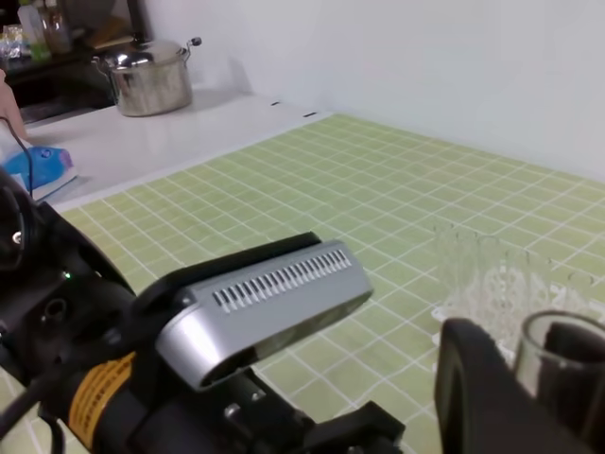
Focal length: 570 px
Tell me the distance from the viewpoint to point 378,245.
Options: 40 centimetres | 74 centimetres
74 centimetres
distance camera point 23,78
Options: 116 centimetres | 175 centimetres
175 centimetres
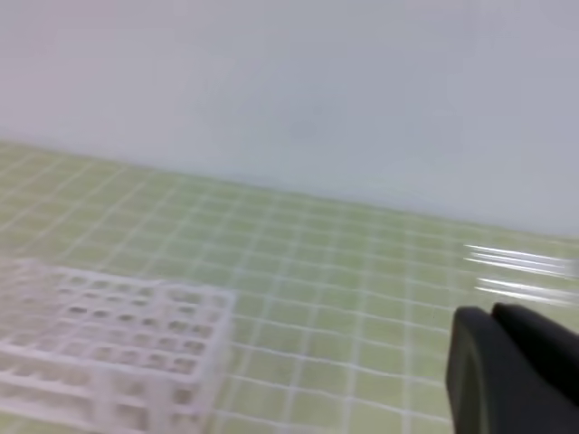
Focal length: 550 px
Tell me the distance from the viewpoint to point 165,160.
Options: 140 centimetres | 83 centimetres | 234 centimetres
83 centimetres
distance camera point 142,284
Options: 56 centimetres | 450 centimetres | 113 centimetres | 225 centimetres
56 centimetres
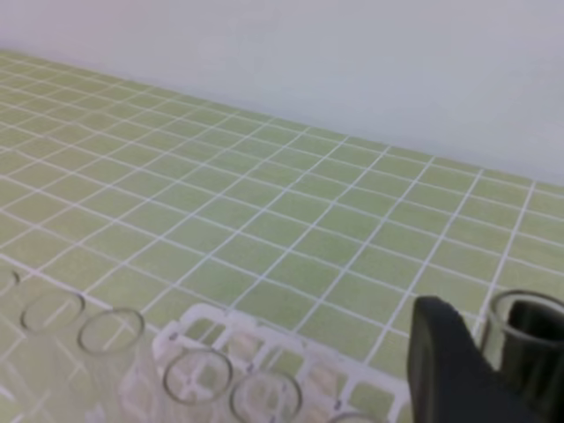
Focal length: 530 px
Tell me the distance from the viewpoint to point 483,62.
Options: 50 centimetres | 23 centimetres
50 centimetres
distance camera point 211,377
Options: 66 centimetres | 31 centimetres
31 centimetres
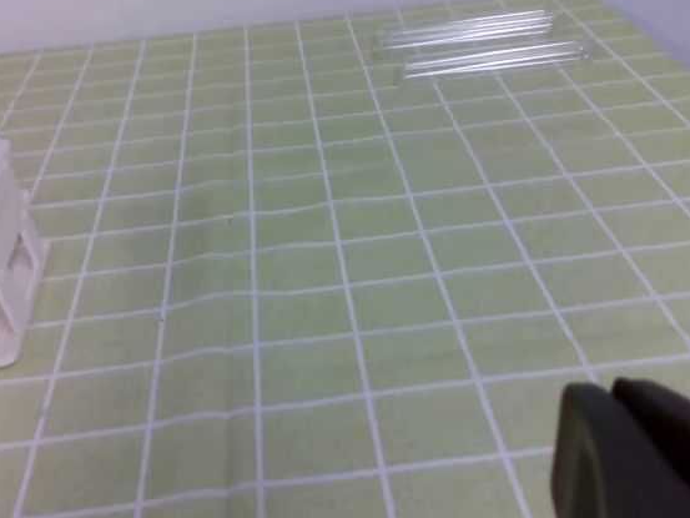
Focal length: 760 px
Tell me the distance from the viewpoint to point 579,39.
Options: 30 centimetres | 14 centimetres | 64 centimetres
64 centimetres
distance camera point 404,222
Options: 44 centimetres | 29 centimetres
44 centimetres
